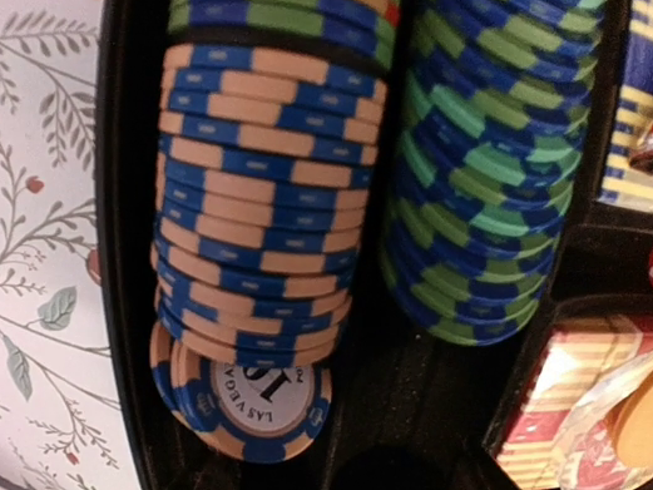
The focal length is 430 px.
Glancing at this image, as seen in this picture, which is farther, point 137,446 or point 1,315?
point 1,315

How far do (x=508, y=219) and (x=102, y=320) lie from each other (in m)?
0.117

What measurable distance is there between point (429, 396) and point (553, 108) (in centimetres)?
9.0

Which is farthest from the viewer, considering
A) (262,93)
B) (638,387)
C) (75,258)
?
(75,258)

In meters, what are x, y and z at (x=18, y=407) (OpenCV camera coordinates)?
(-0.128, 0.067, 0.136)

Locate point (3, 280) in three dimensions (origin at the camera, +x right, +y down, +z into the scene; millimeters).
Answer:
(-109, 12, 116)

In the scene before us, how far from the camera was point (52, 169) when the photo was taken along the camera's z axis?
0.103 m

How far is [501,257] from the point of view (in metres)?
0.073

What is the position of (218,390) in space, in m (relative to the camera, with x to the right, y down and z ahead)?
(-0.021, 0.029, 0.079)

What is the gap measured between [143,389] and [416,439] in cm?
8.6

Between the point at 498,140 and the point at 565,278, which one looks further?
the point at 565,278

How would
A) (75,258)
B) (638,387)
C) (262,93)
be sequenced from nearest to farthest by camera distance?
(262,93), (638,387), (75,258)

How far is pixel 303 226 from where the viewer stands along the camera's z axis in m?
0.064

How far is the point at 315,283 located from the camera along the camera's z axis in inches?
2.70

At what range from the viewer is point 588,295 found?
96 mm

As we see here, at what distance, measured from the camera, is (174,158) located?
62 millimetres

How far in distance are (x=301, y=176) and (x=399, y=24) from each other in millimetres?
38

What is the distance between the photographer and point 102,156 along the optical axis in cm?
7.0

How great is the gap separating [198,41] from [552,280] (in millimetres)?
86

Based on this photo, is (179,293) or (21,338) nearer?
(179,293)

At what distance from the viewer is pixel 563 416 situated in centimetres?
10.3

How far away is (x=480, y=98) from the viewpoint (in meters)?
0.064

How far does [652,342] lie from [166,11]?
5.65 inches
